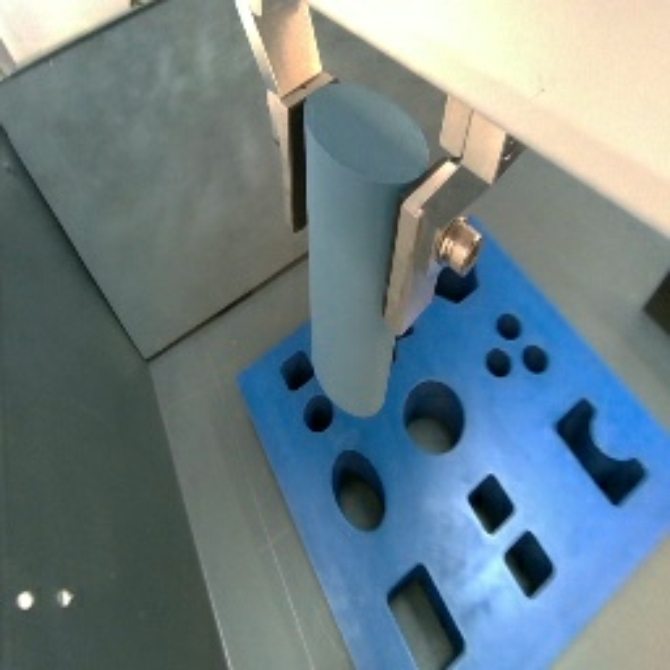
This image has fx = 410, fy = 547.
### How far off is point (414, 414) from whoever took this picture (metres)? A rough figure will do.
Point (414, 414) sits about 0.33 m away.

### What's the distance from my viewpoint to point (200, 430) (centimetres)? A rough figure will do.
36 cm from the camera.

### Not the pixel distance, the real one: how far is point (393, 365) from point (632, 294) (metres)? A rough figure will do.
Close to 0.23 m.

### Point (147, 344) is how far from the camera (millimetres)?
The camera is 393 mm from point (147, 344).

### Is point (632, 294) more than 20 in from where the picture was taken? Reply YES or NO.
NO

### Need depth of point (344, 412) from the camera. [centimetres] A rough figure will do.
Looks like 30 cm.

